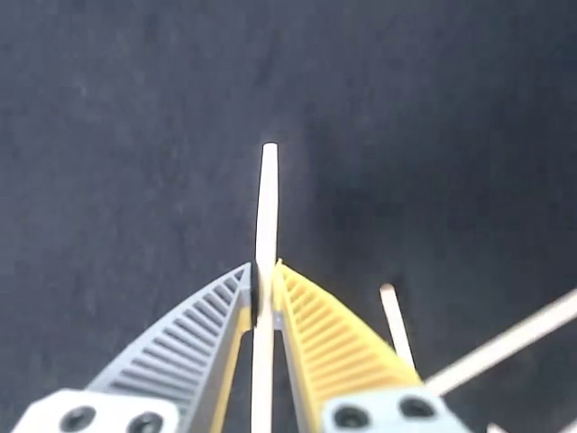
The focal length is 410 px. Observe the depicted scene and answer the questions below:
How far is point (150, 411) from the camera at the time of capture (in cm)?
7.2

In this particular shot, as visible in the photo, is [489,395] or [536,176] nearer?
[536,176]

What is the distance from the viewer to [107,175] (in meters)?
0.153

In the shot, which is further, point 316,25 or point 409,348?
point 409,348

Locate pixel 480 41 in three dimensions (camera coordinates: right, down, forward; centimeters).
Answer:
(6.5, -5.5, 13.3)

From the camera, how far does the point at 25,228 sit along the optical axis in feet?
0.531

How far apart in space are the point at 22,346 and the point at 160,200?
100 millimetres

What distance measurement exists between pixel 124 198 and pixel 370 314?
0.111 metres

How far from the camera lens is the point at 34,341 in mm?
184

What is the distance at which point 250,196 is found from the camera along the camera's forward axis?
0.508 feet

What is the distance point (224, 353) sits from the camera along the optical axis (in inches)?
3.89

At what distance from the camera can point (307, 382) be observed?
0.275ft

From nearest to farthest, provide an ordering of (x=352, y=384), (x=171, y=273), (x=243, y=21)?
1. (x=352, y=384)
2. (x=243, y=21)
3. (x=171, y=273)

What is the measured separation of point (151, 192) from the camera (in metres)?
0.155

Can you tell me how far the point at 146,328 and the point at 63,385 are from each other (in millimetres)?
55

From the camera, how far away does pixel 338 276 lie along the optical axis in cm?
16.8

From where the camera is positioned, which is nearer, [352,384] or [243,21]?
[352,384]

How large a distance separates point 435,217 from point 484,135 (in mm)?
34

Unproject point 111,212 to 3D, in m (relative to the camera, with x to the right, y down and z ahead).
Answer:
(-0.065, 0.000, 0.158)

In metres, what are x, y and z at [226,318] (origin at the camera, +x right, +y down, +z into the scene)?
(-0.013, 0.027, 0.104)

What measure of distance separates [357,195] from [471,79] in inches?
2.12

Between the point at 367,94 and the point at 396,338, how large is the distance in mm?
106

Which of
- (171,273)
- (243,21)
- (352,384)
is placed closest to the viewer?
(352,384)
